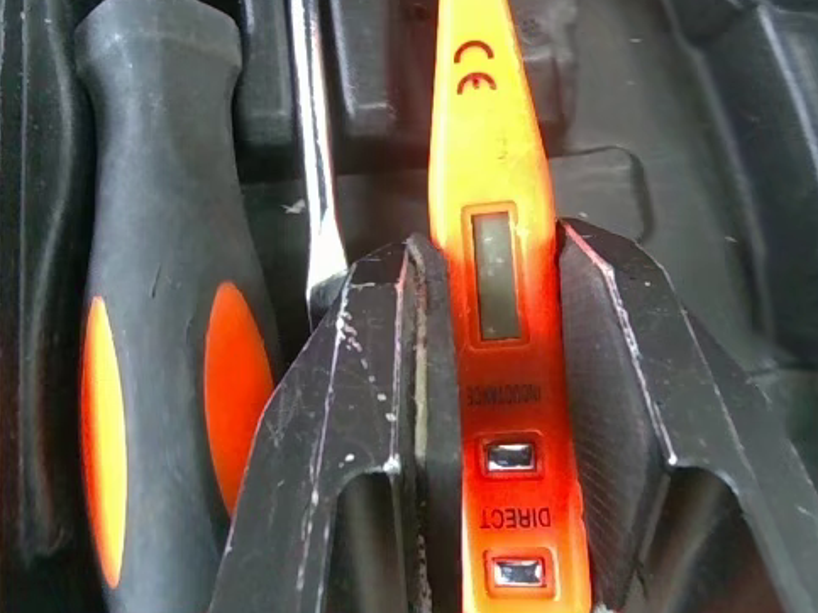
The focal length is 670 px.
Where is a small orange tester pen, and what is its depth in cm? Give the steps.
Position in the image: (486, 241)
Edges: (433, 228), (554, 218)
Span in pixels = √((554 - 433)² + (228 - 218)²) = 121 px
Physical span ≈ 1.7 cm
Depth = focal length × physical span / span in pixels = 670 × 1.7 / 121 = 9.4 cm
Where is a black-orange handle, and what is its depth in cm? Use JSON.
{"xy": [156, 375], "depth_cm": 8.1}
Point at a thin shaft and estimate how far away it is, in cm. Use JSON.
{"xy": [300, 70], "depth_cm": 10.6}
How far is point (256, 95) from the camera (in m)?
0.104
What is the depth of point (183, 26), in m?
0.097
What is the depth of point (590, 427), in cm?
7.8
